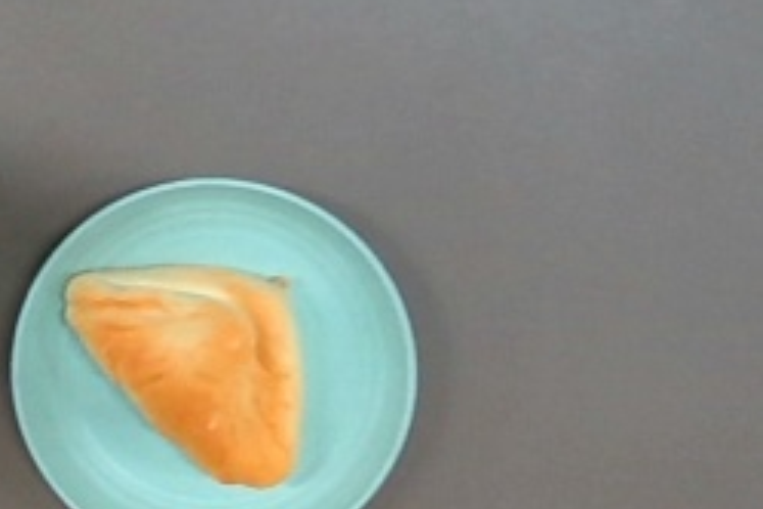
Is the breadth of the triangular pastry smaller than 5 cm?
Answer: No
